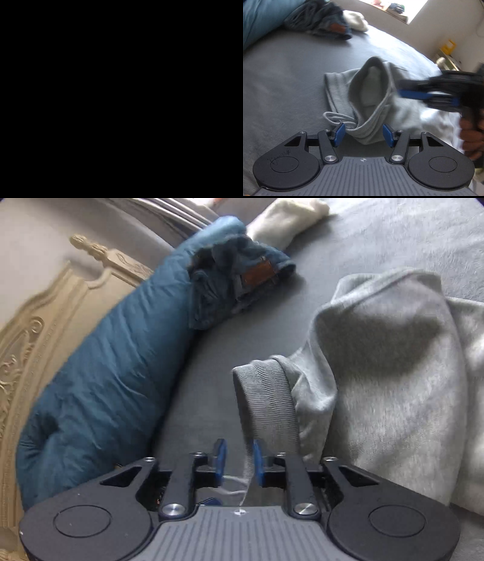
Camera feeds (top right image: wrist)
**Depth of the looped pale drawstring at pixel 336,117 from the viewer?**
0.178 m

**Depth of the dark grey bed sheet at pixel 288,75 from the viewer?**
0.205 m

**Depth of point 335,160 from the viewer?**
0.061 m

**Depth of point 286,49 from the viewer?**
0.243 m

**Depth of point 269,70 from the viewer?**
0.186 m

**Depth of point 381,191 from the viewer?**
0.038 m

